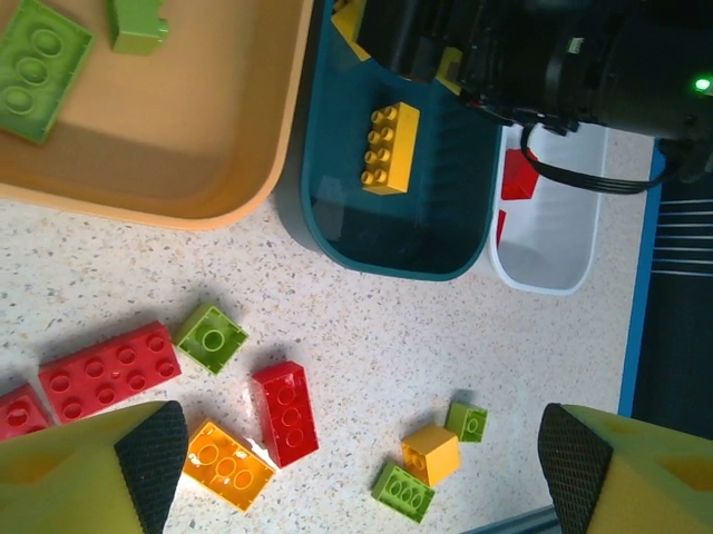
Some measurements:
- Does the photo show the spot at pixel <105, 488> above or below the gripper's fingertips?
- Below.
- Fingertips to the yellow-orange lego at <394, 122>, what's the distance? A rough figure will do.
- Approx. 27 cm.
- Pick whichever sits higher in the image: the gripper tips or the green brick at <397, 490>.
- The gripper tips.
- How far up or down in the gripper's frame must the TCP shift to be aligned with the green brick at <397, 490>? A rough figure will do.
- Down by 27 cm.
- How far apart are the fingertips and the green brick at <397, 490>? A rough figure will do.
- Approx. 32 cm.
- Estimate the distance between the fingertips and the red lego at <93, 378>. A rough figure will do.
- Approx. 20 cm.
